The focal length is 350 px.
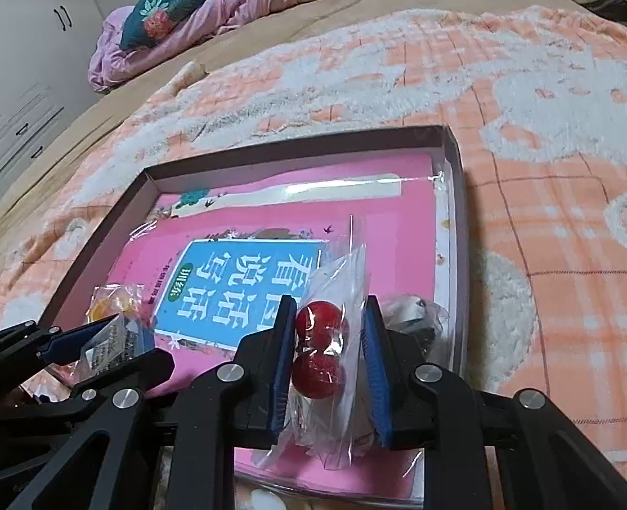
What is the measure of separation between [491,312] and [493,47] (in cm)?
41.0

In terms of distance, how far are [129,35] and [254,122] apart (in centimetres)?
131.9

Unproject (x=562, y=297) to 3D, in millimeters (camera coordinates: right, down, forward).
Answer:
(128, 25, 144)

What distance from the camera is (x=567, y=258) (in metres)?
0.156

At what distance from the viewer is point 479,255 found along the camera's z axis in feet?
0.597

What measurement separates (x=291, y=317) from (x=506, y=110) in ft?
0.936

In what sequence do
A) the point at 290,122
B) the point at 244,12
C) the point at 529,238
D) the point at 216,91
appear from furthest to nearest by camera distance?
the point at 244,12, the point at 216,91, the point at 290,122, the point at 529,238

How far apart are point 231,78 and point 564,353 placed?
66.4 centimetres

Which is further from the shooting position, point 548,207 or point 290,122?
point 290,122

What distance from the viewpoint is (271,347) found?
0.093 m

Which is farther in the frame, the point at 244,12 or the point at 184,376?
the point at 244,12

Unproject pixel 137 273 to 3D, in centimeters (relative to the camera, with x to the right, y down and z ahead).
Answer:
(-15.4, 1.9, 27.6)

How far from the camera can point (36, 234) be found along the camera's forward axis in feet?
1.333

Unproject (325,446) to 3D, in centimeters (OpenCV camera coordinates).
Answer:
(0.4, 7.3, 11.7)

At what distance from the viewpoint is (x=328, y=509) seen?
0.428 feet

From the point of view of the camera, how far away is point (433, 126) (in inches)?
8.69

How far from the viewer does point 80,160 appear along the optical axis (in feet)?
2.149

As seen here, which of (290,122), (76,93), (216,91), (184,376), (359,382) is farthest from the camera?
(76,93)

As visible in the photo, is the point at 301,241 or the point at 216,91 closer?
the point at 301,241

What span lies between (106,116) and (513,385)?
1226 millimetres

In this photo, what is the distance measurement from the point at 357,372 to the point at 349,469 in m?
0.061

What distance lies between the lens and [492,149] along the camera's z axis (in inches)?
9.29

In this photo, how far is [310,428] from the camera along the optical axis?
0.120m
